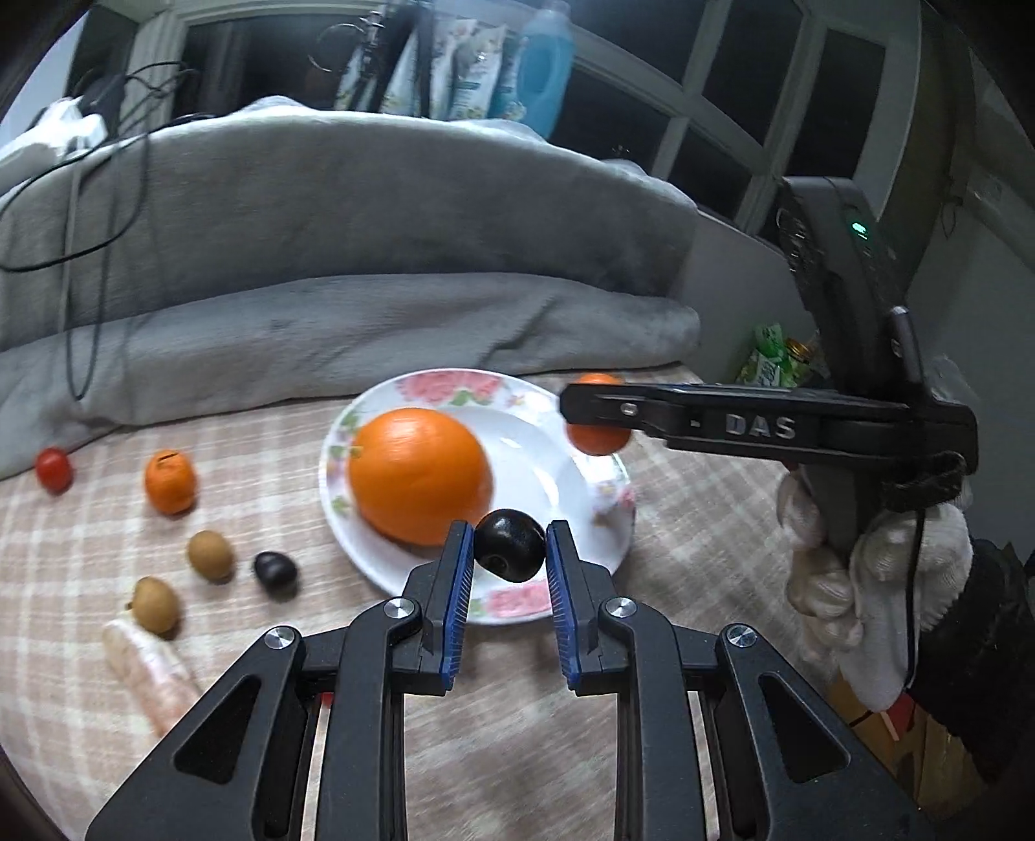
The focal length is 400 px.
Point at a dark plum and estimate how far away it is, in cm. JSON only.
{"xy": [510, 542], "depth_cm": 11.9}
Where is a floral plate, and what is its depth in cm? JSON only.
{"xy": [581, 482], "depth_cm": 24.9}
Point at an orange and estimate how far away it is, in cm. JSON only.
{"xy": [598, 437], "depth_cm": 17.9}
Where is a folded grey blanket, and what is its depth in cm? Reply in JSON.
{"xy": [363, 246], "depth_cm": 26.2}
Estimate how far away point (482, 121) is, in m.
0.296
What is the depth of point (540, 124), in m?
0.498
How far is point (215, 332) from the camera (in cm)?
20.5
